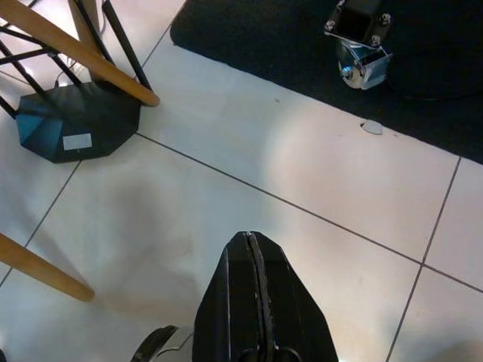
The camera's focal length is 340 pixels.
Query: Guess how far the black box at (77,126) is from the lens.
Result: Estimated at 65.2 centimetres.
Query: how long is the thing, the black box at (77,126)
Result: close to 24.7 centimetres
